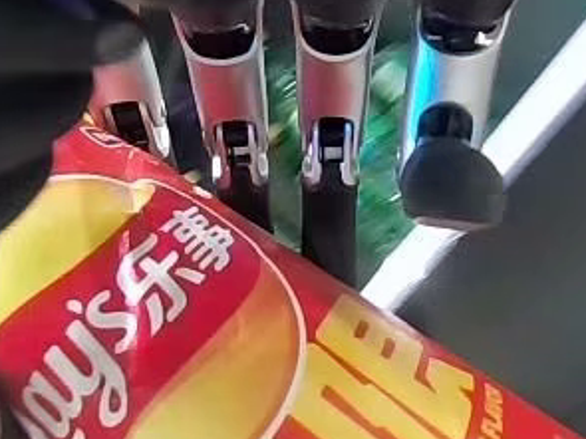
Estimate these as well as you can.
the depth at the spot at pixel (157, 197)?
[A] 12.8 cm [B] 20.5 cm
[A] 12.8 cm
Find the depth of the spot at pixel (455, 104).
[A] 11.9 cm [B] 17.0 cm
[A] 11.9 cm
Given 3 cm, is the spot at pixel (42, 70) nearer the camera than that?
[A] Yes [B] No
[B] No
I need to know: is the spot at pixel (475, 46) over 19 cm from the camera?
[A] Yes [B] No
[B] No
How far off is the spot at pixel (326, 124) from whoever took this picture?
[A] 9.1 cm [B] 18.1 cm [C] 12.9 cm
[C] 12.9 cm
